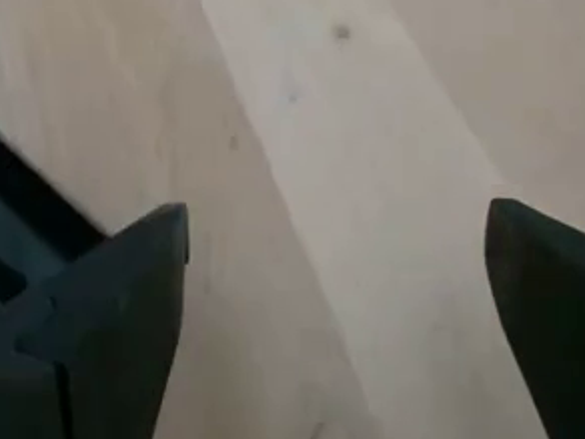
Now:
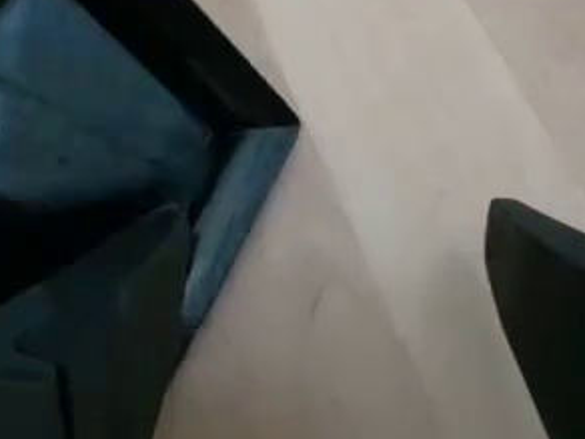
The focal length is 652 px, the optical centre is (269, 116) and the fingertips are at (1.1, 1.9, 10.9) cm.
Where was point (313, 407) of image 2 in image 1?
out of view
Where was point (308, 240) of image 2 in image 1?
[307, 380]
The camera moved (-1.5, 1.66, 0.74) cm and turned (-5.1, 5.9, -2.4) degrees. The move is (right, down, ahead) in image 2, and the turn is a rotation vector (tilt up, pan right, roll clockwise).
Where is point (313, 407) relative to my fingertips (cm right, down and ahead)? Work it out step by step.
In image 1: out of view, so can't triangulate
Depth ≈ 10.9 cm
Right of the camera = (x − centre x) × depth / focal length = (313 − 269) × 10.9 / 652 = 0.7 cm
Down from the camera = (y − centre y) × depth / focal length = (407 − 116) × 10.9 / 652 = 4.9 cm
From the fingertips = (right, down, depth) − fingertips = (0.7, 4.9, 10.9) − (1.1, 1.9, 10.9) = (-0.4, 3.0, 0.0) cm
Between the fingers? no
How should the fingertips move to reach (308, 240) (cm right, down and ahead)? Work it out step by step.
In image 1: (307, 380)
Lens distortion: small
With the camera's turn undone = (307, 380) rotated by (5.1, -5.9, 2.4) degrees = (230, 315)
Parallax in x = 230 − 308 = -78 px
Pixels from centre = 230 − 269 = -39 px
Depth = (focal length × move right − pixels from centre × move ahead) / parallax = (652 × (-1.5) − (-39) × 0.74) / (-78) = (-978 − (-28.86)) / (-78) = -949.14 / (-78) = 12.2 cm
Right of the camera = (x − centre x) × depth / focal length = (308 − 269) × 12.2 / 652 = 0.7 cm
Down from the camera = (y − centre y) × depth / focal length = (240 − 116) × 12.2 / 652 = 2.3 cm
From the fingertips = (right, down, depth) − fingertips = (0.7, 2.3, 12.2) − (1.1, 1.9, 10.9) = (-0.4, 0.4, 1.3) cm
Between the fingers? maybe
